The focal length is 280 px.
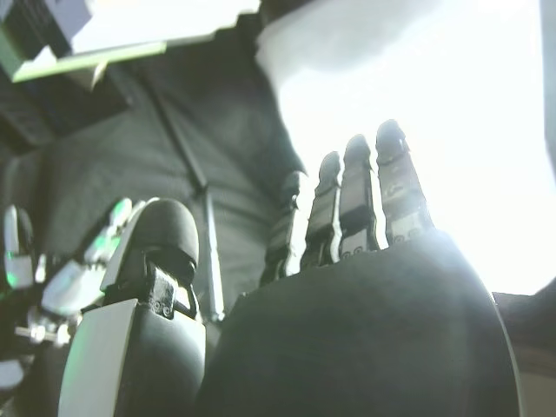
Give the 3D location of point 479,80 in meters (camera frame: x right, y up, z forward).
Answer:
(0.406, 0.315, 0.630)

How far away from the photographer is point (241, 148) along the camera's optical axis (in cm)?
102.6

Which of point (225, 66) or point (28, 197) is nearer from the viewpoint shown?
point (28, 197)

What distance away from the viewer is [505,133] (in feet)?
2.176

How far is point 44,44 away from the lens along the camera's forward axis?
18.4cm

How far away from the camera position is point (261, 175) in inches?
42.97

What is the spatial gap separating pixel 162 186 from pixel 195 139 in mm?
186

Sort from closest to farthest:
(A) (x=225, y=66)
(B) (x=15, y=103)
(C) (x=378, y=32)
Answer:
(B) (x=15, y=103)
(C) (x=378, y=32)
(A) (x=225, y=66)

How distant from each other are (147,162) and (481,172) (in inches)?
36.00

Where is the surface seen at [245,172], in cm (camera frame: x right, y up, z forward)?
(-19.1, 18.1, 104.9)

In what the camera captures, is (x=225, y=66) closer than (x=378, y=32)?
No

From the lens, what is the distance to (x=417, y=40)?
0.646 meters

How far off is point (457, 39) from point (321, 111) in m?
0.367

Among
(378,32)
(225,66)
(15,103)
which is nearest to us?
(15,103)

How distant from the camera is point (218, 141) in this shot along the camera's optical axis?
0.969 m

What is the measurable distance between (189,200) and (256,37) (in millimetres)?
519

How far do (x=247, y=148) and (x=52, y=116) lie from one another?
588 millimetres

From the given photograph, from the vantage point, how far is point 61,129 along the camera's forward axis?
53.6 centimetres

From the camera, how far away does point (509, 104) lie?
0.629 metres

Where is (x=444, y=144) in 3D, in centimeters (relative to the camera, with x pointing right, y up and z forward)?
(38.2, 20.1, 74.3)

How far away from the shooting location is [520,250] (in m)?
0.799

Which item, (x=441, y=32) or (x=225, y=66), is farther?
(x=225, y=66)

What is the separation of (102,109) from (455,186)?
857mm
